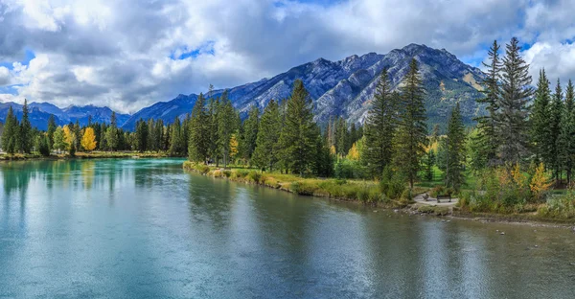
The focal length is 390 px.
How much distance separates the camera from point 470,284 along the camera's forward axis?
19516mm

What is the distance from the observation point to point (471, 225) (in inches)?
1303

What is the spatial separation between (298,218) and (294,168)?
29302 millimetres

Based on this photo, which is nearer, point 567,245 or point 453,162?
point 567,245

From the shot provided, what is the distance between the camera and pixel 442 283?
1962 centimetres

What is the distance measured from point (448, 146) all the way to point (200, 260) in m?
42.3

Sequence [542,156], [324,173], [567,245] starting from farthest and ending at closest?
[324,173], [542,156], [567,245]

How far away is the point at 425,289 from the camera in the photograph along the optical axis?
18.6m

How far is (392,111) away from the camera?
188ft

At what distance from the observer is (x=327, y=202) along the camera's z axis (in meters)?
45.8

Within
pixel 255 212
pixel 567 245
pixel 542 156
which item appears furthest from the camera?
pixel 542 156

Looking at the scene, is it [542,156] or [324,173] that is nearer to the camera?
[542,156]

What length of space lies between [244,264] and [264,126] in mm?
57776

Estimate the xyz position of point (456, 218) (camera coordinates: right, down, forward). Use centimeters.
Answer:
(1567, 644, 3584)

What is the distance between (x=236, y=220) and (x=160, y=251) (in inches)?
409

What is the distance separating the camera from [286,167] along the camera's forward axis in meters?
65.8

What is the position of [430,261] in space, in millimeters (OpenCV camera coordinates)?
(8594, 6697, 23203)

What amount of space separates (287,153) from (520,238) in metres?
40.2

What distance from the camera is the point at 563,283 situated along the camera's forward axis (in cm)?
1948

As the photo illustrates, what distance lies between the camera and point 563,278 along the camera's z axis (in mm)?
20172

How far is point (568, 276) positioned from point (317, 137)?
168 ft

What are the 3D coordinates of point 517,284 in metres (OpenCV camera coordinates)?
(11.50, 6.74, 19.38)

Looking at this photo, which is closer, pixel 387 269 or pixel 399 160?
pixel 387 269
